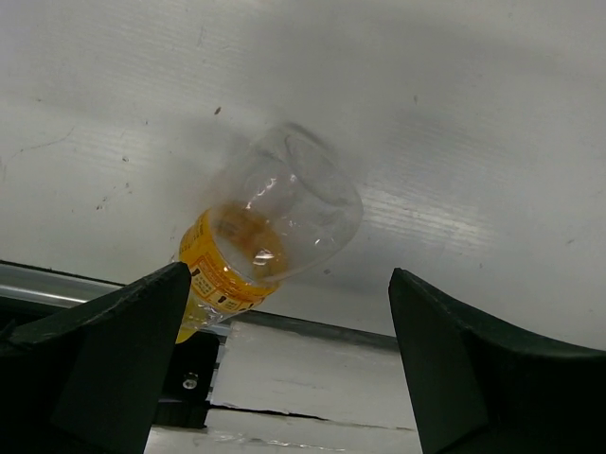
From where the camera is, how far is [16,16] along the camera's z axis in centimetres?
16.7

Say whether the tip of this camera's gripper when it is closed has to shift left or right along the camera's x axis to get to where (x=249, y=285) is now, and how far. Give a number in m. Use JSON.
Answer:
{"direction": "left", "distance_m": 0.021}

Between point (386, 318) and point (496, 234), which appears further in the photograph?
point (386, 318)

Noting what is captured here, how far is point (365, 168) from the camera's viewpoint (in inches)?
8.27

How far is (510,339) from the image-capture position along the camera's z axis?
2.98 inches

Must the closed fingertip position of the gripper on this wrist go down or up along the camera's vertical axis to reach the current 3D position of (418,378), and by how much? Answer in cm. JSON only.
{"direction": "down", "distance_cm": 2.9}

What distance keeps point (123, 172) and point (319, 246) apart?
122 mm

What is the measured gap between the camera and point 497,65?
18.4 cm

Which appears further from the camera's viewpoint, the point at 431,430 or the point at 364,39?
the point at 364,39

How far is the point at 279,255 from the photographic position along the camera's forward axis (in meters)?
0.23

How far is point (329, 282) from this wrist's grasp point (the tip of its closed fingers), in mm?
106

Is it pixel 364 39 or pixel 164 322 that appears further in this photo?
pixel 364 39

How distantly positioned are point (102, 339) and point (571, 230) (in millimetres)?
266

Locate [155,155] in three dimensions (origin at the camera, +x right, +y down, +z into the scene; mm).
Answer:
(-80, -41, 202)

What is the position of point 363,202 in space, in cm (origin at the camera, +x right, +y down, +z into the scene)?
(3.6, -1.6, 22.1)

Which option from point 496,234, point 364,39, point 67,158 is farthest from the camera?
point 496,234

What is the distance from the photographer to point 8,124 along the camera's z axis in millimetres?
190

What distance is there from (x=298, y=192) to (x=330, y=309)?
0.09m

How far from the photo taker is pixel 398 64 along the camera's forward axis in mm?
183

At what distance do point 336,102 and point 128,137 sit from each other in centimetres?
11.1

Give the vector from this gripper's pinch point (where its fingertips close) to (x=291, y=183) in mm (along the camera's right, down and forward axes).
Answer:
(-1, -43, 64)

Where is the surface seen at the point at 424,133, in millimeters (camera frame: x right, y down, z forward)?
(66, -53, 201)

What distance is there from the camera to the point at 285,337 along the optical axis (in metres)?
0.27

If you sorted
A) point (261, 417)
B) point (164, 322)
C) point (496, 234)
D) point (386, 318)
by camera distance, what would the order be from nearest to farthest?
point (164, 322), point (496, 234), point (386, 318), point (261, 417)

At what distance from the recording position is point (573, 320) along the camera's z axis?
0.28 meters

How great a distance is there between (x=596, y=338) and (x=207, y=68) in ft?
1.12

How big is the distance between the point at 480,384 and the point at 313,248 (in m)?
0.17
